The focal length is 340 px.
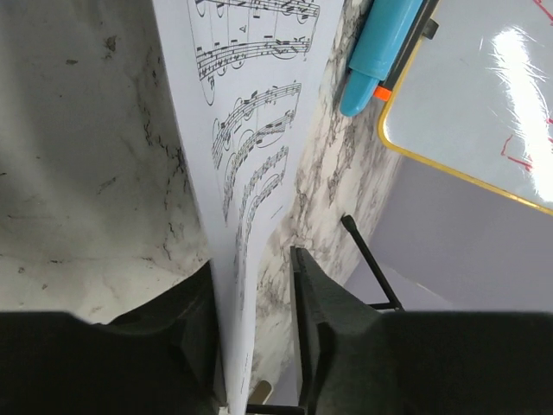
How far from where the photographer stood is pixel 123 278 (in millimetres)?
176

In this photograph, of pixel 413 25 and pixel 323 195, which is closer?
pixel 413 25

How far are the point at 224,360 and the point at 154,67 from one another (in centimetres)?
11.2

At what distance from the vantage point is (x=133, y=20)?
0.115 metres

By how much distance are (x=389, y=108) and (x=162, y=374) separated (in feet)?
1.090

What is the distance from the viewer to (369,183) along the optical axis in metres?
0.588

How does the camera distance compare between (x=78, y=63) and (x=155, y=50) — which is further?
(x=155, y=50)

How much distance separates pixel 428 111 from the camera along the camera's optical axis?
0.343m

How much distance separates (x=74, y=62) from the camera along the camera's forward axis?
106 millimetres

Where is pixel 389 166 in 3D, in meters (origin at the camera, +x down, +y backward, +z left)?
(-0.090, -0.674, -0.219)

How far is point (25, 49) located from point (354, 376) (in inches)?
4.63

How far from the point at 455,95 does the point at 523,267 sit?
606 millimetres

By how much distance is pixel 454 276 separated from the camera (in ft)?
2.975

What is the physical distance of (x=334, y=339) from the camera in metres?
0.055

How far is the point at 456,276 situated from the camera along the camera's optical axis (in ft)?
2.967

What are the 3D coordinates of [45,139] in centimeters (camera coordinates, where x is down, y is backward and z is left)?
(-2.4, -11.0, 7.7)

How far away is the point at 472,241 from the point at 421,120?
1.880 ft

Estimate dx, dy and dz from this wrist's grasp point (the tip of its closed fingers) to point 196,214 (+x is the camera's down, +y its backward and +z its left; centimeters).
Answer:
(-1.7, -5.3, 4.3)

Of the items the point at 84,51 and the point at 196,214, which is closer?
the point at 84,51

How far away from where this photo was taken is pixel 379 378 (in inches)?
1.69

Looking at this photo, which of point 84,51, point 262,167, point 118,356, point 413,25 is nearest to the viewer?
point 118,356

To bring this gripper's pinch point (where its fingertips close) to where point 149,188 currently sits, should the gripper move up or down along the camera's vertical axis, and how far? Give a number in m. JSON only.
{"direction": "up", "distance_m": 0.030}

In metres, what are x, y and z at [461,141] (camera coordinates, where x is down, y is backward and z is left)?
(-0.075, -0.359, -0.195)

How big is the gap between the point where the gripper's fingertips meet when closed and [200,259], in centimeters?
9.6

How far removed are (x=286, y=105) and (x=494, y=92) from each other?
254 millimetres

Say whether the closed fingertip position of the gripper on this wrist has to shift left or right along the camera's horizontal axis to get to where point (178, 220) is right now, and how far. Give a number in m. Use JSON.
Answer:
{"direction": "left", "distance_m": 0.050}

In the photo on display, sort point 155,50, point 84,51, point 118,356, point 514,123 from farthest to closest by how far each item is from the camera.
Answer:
point 514,123
point 155,50
point 84,51
point 118,356
